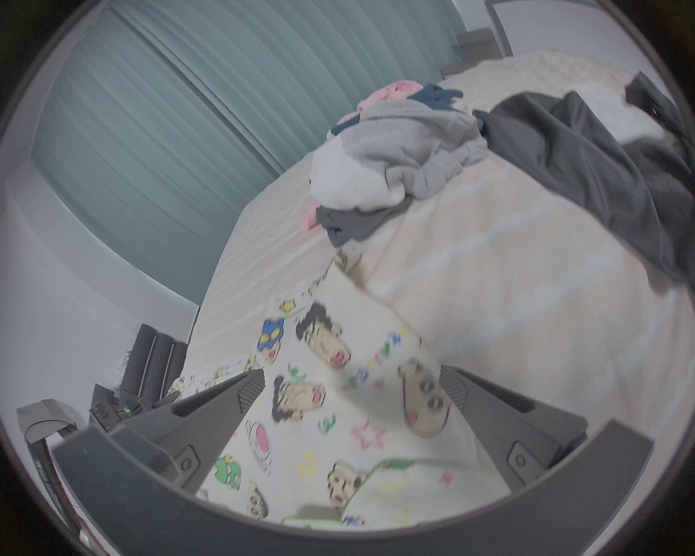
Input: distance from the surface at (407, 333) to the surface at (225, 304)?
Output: 16.8 inches
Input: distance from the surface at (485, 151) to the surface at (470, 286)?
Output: 8.5 inches
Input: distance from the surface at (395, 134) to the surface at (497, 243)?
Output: 7.0 inches
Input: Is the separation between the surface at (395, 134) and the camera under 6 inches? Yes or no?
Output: No
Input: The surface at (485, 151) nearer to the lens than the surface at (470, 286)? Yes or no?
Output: No
